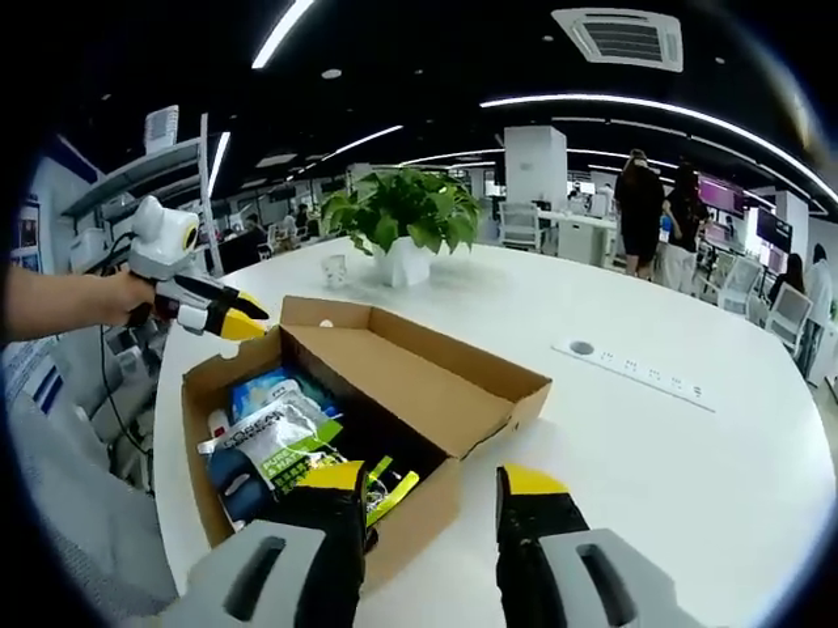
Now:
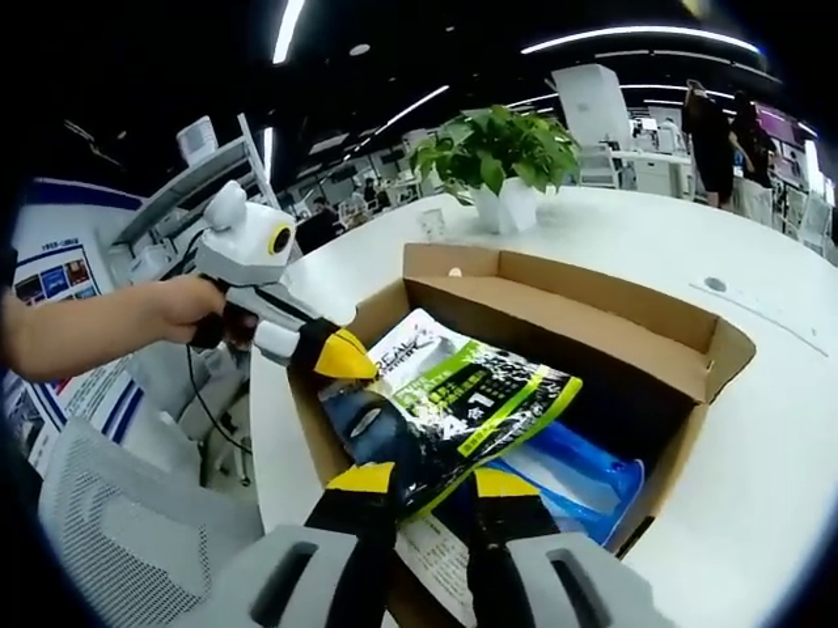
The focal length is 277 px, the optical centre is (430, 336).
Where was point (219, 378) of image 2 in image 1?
[131, 383]
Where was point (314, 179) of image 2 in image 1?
[254, 194]
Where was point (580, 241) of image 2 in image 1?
[460, 301]
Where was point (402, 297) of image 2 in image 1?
[276, 342]
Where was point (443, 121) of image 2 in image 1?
[389, 159]
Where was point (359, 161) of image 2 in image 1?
[300, 184]
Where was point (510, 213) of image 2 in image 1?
[403, 268]
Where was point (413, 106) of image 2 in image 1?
[363, 140]
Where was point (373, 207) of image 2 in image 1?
[302, 234]
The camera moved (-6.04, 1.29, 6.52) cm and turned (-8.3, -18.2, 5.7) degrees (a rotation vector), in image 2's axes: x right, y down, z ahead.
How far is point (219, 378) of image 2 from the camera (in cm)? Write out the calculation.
Same point in image 1: (131, 383)
Lens distortion: too large to triangulate
Depth by eye: about 132.0 cm
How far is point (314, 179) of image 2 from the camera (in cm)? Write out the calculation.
Same point in image 1: (254, 194)
Lens distortion: too large to triangulate
Depth by eye: about 519.0 cm
